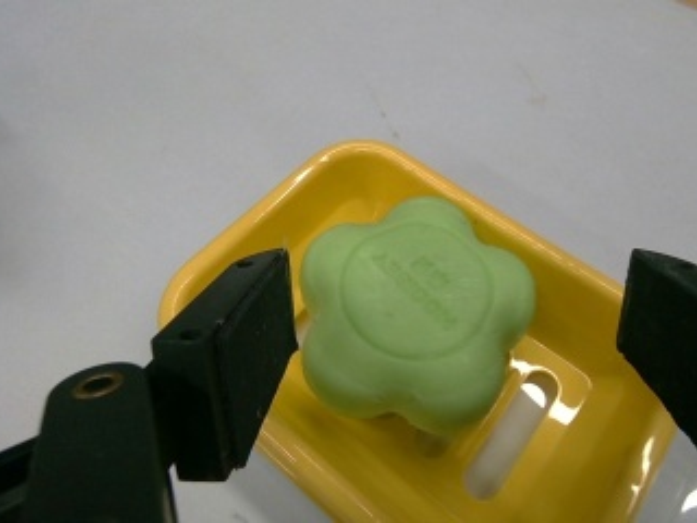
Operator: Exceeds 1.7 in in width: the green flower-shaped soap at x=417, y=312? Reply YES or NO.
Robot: YES
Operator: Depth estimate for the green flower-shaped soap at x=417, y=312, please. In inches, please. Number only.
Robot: 4.6
